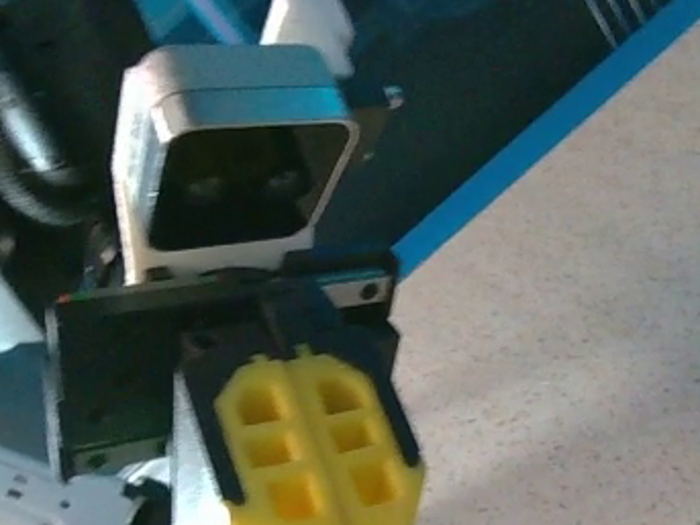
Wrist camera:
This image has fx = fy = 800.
In terms of distance to the camera, between the spot at (362, 495) and the spot at (411, 248) the larger belongs to the spot at (411, 248).
In this image, the depth of the spot at (143, 150) is roughly 16.5 cm.
The spot at (433, 27) is at a depth of 77.2 cm.
For the spot at (323, 454) versus the spot at (7, 246), the deeper object is the spot at (7, 246).
The distance between the lens and the spot at (135, 105) is 16.4 cm.
The actual distance between the spot at (7, 246) and the spot at (135, 105) is close to 13.3 cm.
The straight-line distance between the spot at (323, 454) and the spot at (143, 150) is 7.6 cm.
